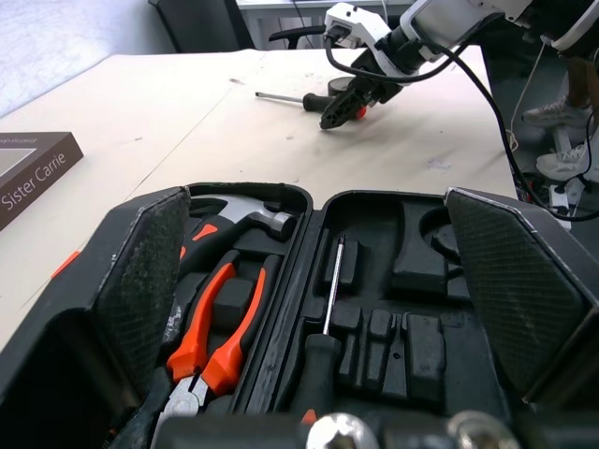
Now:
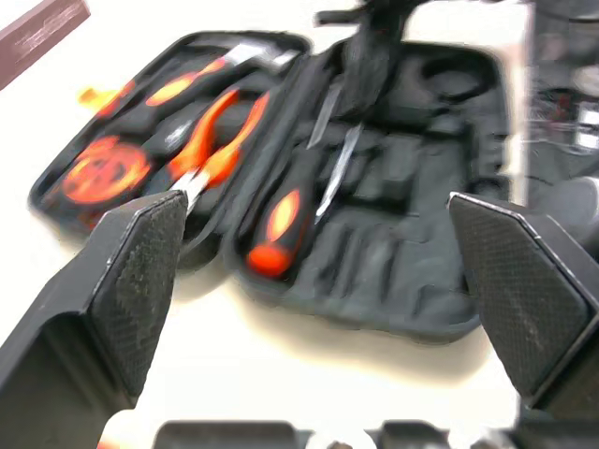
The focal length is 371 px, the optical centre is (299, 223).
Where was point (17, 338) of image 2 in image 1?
on the gripper
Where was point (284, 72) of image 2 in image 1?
[285, 233]
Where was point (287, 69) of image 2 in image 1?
[290, 229]
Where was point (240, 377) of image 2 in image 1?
out of view
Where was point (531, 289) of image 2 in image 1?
on the gripper
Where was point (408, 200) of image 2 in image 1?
[443, 397]
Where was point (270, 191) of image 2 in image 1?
[284, 396]
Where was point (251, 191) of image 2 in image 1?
[263, 399]
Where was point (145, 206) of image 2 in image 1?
on the gripper
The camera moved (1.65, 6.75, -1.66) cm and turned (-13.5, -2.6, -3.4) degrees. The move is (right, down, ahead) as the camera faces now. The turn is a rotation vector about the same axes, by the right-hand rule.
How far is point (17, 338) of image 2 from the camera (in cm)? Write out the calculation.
Match in image 1: it moves with the camera, so can't triangulate
Estimated depth ≈ 5.2 cm
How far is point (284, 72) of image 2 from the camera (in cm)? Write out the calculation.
Match in image 1: (285, 233)
Lens distortion: small
Without the rotation = (285, 233) rotated by (13.5, 2.6, 3.4) degrees = (304, 144)
Shift in y = 144 - 72 = 72 px
Pixels from centre = 144 - 223 = -79 px
Depth = (focal length × move down - pixels from centre × move ahead) / shift = (371 × 6.75 - (-79) × (-1.66)) / 72 = (2504.25 - 131.14) / 72 = 2373.11 / 72 = 33.0 cm
